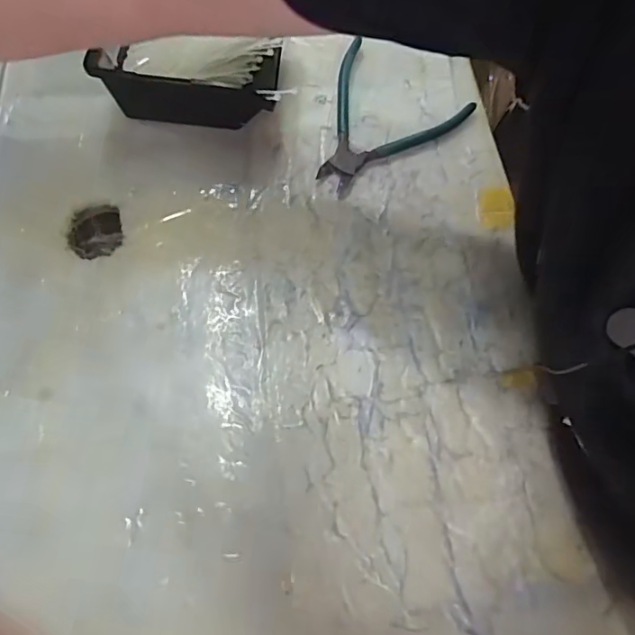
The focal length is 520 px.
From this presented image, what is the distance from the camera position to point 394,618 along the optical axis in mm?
319

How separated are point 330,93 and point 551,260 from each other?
0.25m

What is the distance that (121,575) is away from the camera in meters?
0.31

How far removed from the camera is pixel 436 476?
0.35 meters

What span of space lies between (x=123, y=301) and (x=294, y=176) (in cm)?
16.2

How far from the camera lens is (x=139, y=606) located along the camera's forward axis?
304 millimetres

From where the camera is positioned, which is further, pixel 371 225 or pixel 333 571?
pixel 371 225

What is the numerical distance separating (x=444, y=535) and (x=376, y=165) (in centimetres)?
26.7

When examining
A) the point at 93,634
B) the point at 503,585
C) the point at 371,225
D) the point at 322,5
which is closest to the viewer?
the point at 322,5

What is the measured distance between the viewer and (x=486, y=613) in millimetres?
325

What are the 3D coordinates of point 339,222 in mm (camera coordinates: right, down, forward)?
(16, -73, 394)

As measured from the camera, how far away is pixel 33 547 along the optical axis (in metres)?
0.30

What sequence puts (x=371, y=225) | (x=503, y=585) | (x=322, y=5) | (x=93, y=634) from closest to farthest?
(x=322, y=5), (x=93, y=634), (x=503, y=585), (x=371, y=225)

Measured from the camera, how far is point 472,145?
42.8 centimetres

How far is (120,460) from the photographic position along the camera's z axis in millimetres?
326

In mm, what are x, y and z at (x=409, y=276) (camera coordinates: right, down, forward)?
(68, -32, 391)

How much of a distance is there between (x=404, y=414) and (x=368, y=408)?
0.080ft

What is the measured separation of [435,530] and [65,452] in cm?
23.5

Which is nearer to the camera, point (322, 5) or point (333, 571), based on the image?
point (322, 5)

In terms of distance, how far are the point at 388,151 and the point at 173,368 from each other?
0.773 feet

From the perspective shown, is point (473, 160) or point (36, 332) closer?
point (36, 332)

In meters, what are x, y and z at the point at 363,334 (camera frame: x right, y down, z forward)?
(0.031, 0.011, 0.368)

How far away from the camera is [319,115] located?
0.42 metres
